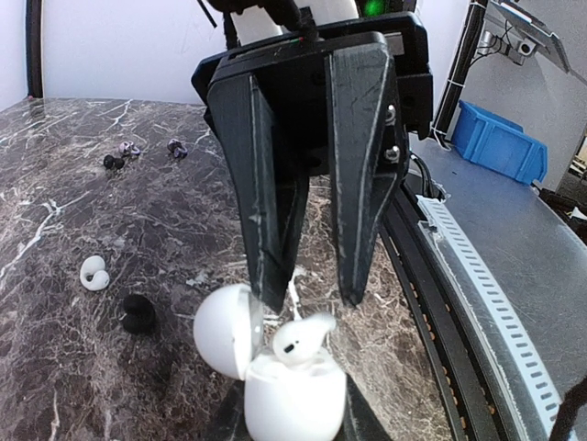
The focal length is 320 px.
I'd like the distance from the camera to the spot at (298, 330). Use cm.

8 cm

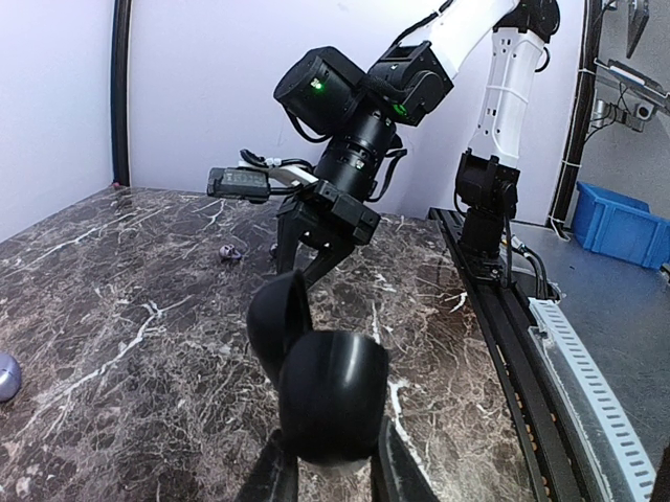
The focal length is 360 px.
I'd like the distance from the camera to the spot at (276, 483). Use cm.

7 cm

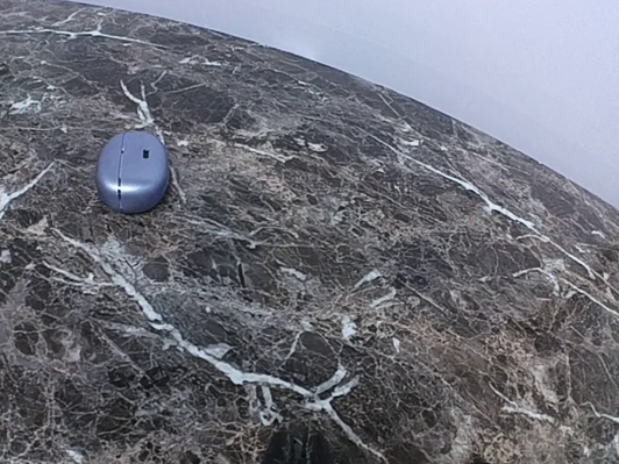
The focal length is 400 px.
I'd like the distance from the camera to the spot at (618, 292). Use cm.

33 cm

